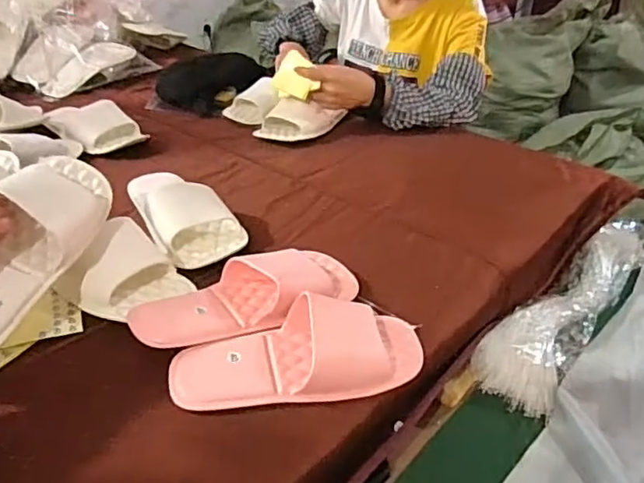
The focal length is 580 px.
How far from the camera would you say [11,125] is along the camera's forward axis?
2.916 ft

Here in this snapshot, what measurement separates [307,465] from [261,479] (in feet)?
0.130

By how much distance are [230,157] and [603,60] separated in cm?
209.1

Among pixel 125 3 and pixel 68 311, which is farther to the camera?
pixel 125 3

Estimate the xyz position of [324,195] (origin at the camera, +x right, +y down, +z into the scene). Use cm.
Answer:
(0.3, -6.6, 84.1)

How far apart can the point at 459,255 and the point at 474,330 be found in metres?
0.117

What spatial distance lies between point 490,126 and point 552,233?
1.693 m

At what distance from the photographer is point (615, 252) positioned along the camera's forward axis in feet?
2.916

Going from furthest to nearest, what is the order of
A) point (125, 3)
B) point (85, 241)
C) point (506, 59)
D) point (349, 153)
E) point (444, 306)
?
point (506, 59) > point (125, 3) > point (349, 153) > point (444, 306) > point (85, 241)

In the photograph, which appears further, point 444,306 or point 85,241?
point 444,306

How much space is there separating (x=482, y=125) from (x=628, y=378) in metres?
1.831

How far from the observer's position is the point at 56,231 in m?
0.573

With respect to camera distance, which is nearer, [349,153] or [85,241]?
[85,241]

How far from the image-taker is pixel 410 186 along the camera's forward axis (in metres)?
0.877

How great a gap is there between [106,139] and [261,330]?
534mm

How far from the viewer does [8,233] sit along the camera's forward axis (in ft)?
1.828

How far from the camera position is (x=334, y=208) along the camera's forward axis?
32.00 inches

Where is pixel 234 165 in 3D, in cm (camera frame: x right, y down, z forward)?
(-14.0, -12.2, 93.4)

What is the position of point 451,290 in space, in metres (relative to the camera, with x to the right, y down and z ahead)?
(0.150, 0.056, 0.677)

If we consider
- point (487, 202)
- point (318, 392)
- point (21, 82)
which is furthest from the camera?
point (21, 82)

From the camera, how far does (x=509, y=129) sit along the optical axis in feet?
7.851

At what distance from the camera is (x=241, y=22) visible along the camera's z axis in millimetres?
2568

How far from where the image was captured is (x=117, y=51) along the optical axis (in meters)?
1.283
